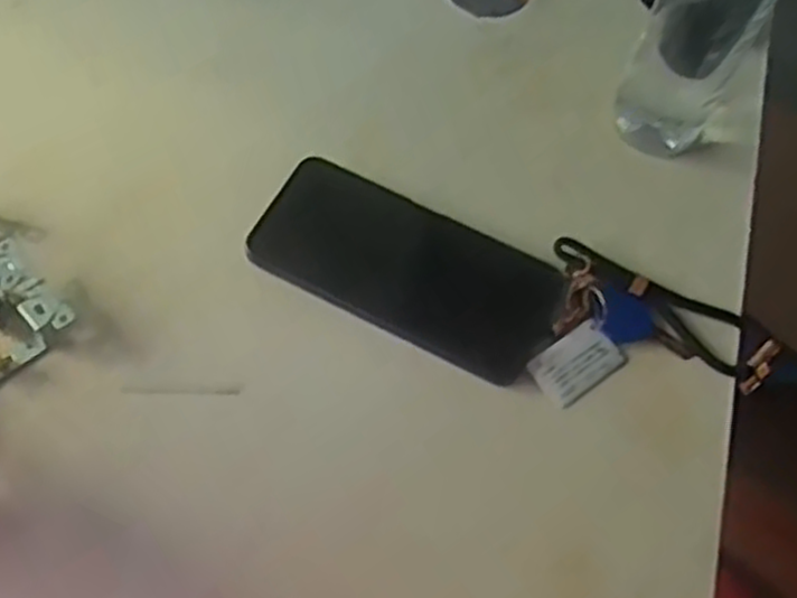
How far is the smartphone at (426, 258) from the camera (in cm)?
46.4
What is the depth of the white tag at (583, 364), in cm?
45.2
